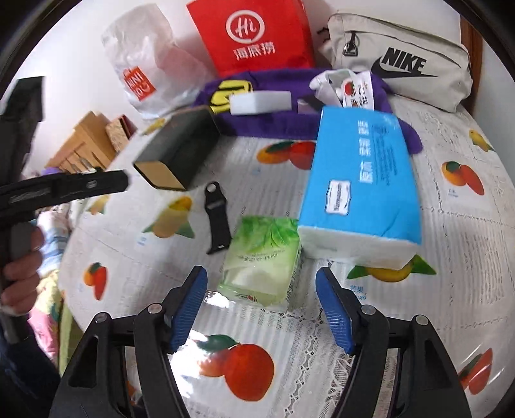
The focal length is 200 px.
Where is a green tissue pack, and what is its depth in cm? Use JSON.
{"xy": [262, 257], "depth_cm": 14.9}
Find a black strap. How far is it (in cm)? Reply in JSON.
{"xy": [217, 219], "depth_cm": 21.2}
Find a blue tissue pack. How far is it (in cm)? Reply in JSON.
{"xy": [364, 180], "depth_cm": 12.3}
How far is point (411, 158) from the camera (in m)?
0.188
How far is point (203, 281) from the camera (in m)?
0.104
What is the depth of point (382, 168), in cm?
12.3
